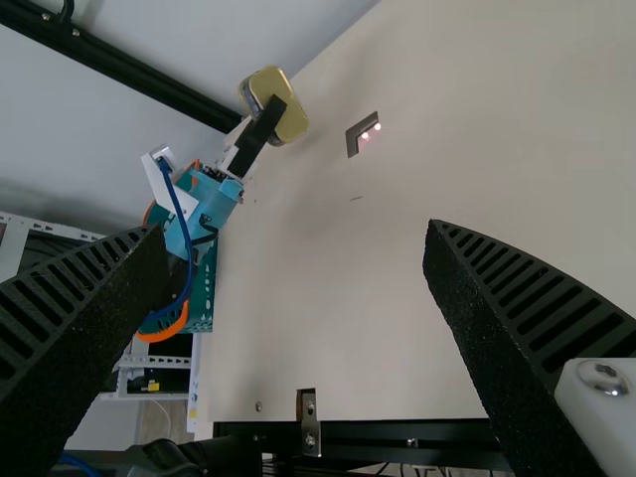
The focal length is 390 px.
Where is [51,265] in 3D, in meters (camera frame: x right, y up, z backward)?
(-0.061, -0.006, -0.088)

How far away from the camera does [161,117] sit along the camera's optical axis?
36.23 inches

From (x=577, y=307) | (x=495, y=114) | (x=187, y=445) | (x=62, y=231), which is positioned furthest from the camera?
(x=62, y=231)

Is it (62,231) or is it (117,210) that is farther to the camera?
(117,210)

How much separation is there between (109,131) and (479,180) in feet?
2.932

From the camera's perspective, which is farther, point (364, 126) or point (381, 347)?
point (364, 126)

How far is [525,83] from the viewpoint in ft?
1.334

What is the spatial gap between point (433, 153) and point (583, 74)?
163 millimetres

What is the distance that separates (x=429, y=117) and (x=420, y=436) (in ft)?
1.206

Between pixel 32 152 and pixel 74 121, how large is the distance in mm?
201

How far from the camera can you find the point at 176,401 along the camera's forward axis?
86.99 inches

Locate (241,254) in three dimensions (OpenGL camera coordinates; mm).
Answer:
(-144, -32, -730)

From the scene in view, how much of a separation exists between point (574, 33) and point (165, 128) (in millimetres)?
858

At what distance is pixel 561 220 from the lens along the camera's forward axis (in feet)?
1.152

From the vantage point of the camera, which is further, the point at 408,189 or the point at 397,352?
the point at 408,189

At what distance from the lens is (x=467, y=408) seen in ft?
1.213

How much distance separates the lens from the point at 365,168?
21.59 inches

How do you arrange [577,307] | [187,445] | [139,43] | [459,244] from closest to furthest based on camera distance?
[577,307], [459,244], [187,445], [139,43]

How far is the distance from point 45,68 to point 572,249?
0.946m

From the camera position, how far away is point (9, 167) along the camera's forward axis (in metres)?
1.058

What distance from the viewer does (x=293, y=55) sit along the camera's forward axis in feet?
2.515

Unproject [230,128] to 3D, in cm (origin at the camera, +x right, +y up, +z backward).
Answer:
(-20.4, 25.0, -89.2)

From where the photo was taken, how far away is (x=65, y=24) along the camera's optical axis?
0.655 m
